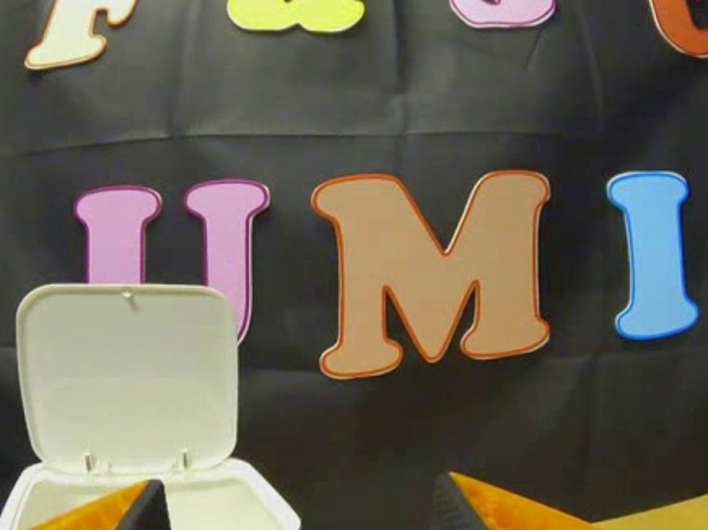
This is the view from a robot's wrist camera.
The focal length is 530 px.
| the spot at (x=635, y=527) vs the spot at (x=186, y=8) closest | the spot at (x=635, y=527) |
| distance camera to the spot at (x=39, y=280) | 0.679 meters |
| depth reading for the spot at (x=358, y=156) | 0.681 meters |
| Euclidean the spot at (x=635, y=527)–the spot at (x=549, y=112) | 0.724 meters |
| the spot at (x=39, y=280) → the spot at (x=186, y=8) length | 0.563 meters |
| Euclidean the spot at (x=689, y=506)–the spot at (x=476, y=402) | 0.457 meters |
